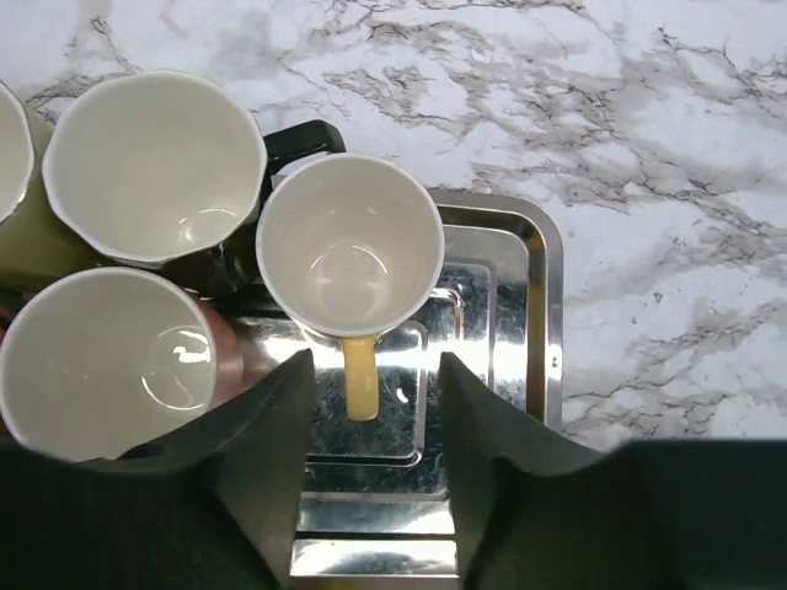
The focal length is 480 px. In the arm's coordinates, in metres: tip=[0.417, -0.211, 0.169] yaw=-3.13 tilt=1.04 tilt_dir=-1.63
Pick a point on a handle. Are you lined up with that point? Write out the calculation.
Handle: at (359, 349)
Where the gripper would land, going straight down: (364, 367)
Gap right in the picture ≈ -0.003 m
Gap up in the picture ≈ 0.007 m
Picture right, in the arm's axes = (cos(yaw), sin(yaw)) = (cos(-3.13), sin(-3.13)) = (-1.000, -0.012)
Picture up, in the arm's axes = (-sin(yaw), cos(yaw)) = (0.012, -1.000)
Move = gap right × picture right + gap up × picture up = -0.003 × (-1.000, -0.012) + 0.007 × (0.012, -1.000) = (0.003, -0.007) m
Target = tip + move = (0.417, -0.211) + (0.003, -0.007) = (0.420, -0.218) m
Distance to move = √(0.003² + (-0.007)²) = 0.008 m
Lined up (within 0.02 m)? 0.008 < 0.02, so yes
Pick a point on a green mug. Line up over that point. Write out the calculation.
Green mug: at (42, 251)
Where the gripper would land, going straight down: (364, 367)
Gap right in the picture ≈ -0.138 m
Gap up in the picture ≈ 0.048 m
Picture right, in the arm's axes = (cos(yaw), sin(yaw)) = (cos(-3.13), sin(-3.13)) = (-1.000, -0.012)
Picture up, in the arm's axes = (-sin(yaw), cos(yaw)) = (0.012, -1.000)
Move = gap right × picture right + gap up × picture up = -0.138 × (-1.000, -0.012) + 0.048 × (0.012, -1.000) = (0.139, -0.046) m
Target = tip + move = (0.417, -0.211) + (0.139, -0.046) = (0.556, -0.257) m
Distance to move = √(0.139² + (-0.046)²) = 0.146 m
Lined up before moving (within 0.02 m)? 0.146 ≥ 0.02, so no
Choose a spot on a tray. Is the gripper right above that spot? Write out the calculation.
Tray: at (375, 516)
Where the gripper would land, going straight down: (364, 367)
Gap right in the picture ≈ 0.014 m
Gap up in the picture ≈ -0.087 m
Picture right, in the arm's axes = (cos(yaw), sin(yaw)) = (cos(-3.13), sin(-3.13)) = (-1.000, -0.012)
Picture up, in the arm's axes = (-sin(yaw), cos(yaw)) = (0.012, -1.000)
Move = gap right × picture right + gap up × picture up = 0.014 × (-1.000, -0.012) + (-0.087) × (0.012, -1.000) = (-0.015, 0.087) m
Target = tip + move = (0.417, -0.211) + (-0.015, 0.087) = (0.402, -0.124) m
Distance to move = √((-0.015)² + 0.087²) = 0.088 m
Lined up (within 0.02 m)? 0.088 ≥ 0.02, so no
